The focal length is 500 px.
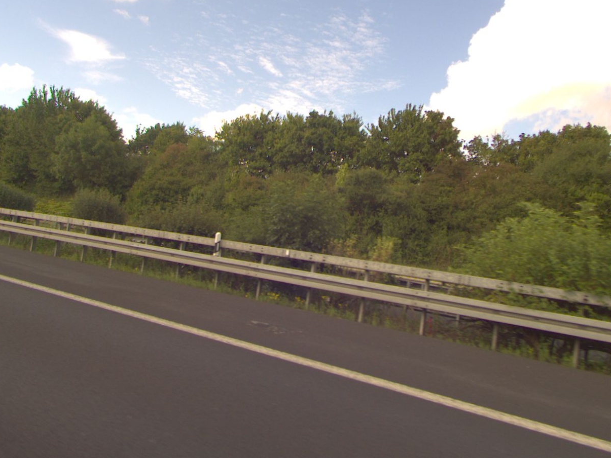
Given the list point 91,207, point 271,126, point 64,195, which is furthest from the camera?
point 64,195

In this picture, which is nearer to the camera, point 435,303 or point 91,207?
point 435,303

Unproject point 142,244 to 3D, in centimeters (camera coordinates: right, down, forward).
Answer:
(-489, 47, 1501)

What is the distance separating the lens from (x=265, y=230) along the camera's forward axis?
13.3m

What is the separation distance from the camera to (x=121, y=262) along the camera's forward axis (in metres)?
15.9

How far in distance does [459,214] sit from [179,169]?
26773 millimetres

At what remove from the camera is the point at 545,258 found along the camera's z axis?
8939mm

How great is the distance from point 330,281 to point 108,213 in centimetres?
966

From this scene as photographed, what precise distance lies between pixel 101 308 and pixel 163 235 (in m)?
5.99

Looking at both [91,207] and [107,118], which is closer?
[91,207]

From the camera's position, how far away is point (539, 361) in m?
7.78

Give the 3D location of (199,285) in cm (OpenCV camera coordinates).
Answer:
(-264, 136, 1242)

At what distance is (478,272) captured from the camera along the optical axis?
9.60m

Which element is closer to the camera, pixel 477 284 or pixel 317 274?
pixel 477 284

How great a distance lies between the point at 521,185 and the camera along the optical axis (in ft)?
108

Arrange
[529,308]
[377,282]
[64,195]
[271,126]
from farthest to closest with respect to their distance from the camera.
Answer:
[64,195]
[271,126]
[377,282]
[529,308]

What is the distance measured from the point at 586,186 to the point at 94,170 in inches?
1612

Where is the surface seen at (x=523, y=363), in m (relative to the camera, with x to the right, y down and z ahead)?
(3.28, 1.94, 7.52)

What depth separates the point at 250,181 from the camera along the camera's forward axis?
4041 cm

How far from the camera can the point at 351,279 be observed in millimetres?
12650

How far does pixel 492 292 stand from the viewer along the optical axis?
969 cm

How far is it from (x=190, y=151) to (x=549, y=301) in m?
44.1

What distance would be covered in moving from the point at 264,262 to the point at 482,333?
16.6 feet
